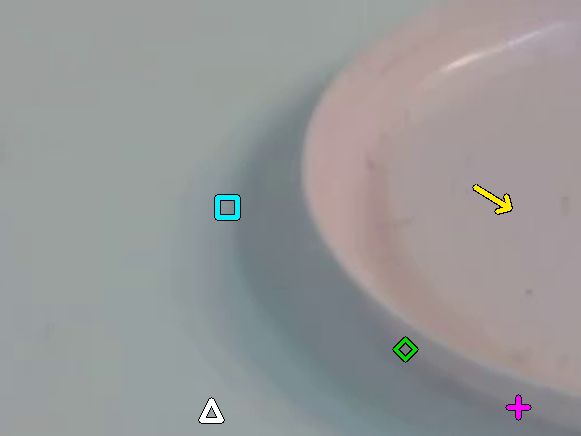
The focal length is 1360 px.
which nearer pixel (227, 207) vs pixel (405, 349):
pixel (405, 349)
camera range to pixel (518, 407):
0.271 metres
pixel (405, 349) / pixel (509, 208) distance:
0.057 metres
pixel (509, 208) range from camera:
0.335 metres
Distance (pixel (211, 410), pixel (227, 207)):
0.072 metres
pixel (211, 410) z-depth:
0.293 metres
